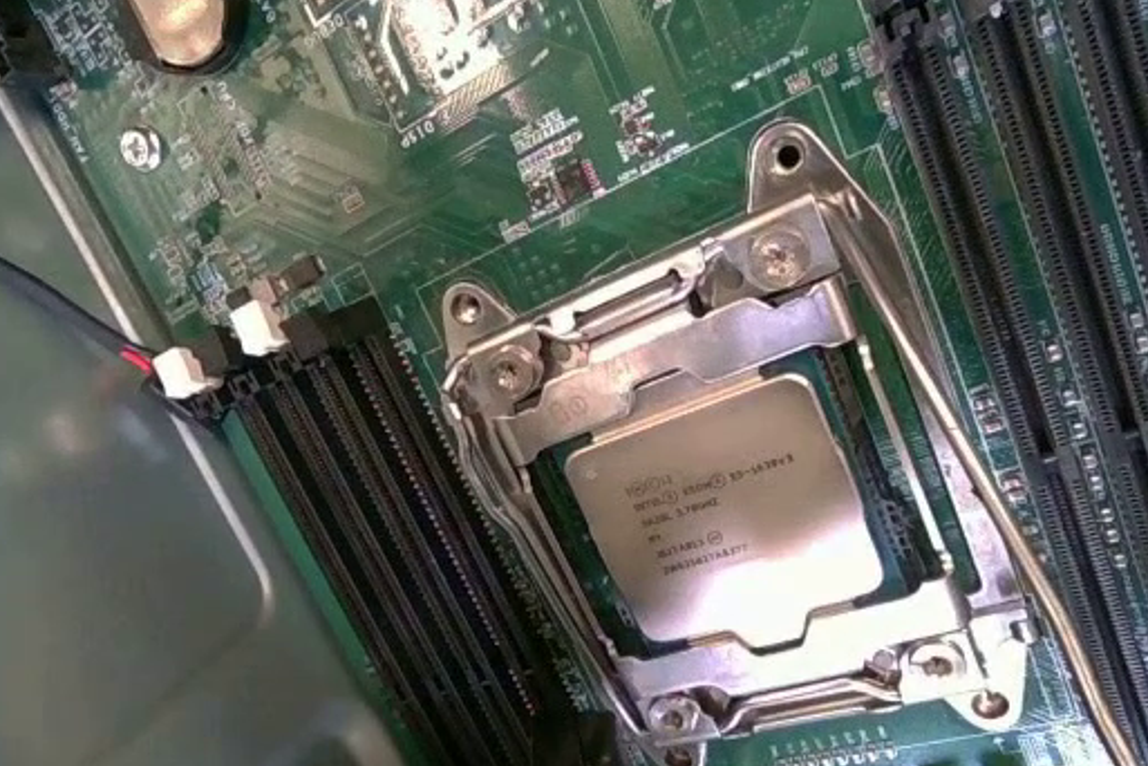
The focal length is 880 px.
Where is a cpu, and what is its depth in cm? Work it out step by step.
Location: (721, 511)
Opposite edges: (612, 575), (851, 473)
Span in pixels = sqrt((851 - 612)^2 + (575 - 473)^2) = 260 px
True span: about 4.3 cm
Distance from the camera = focal length * true span / span in pixels = 880 * 4.3 / 260 = 14.6 cm
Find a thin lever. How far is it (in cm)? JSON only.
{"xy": [1039, 576], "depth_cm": 13.5}
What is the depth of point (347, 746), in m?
0.20
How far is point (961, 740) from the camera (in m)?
0.15
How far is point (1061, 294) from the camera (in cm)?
12.0
